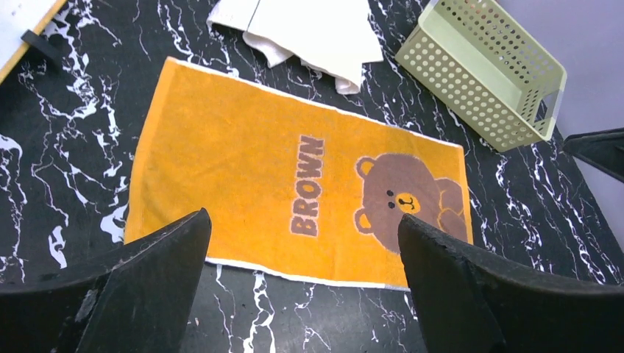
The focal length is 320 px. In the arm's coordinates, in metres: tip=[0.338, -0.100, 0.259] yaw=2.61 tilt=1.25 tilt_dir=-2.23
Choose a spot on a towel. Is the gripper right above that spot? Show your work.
Towel: pixel (306, 176)
Where the gripper would land: (225, 264)
Error right in the picture: about 0.096 m
Error up in the picture: about 0.119 m
Picture right, in the arm's axes = (cos(yaw), sin(yaw)) = (cos(2.61), sin(2.61)) = (-0.862, 0.507)
Picture up, in the arm's axes = (-sin(yaw), cos(yaw)) = (-0.507, -0.862)
Move = error right * picture right + error up * picture up = 0.096 * (-0.862, 0.507) + 0.119 * (-0.507, -0.862) = (-0.143, -0.054) m
Target = tip + move = (0.338, -0.100) + (-0.143, -0.054) = (0.195, -0.154) m
Distance to move = sqrt((-0.143)^2 + (-0.054)^2) = 0.153 m
Lined up (within 0.02 m)? 0.153 >= 0.02, so no
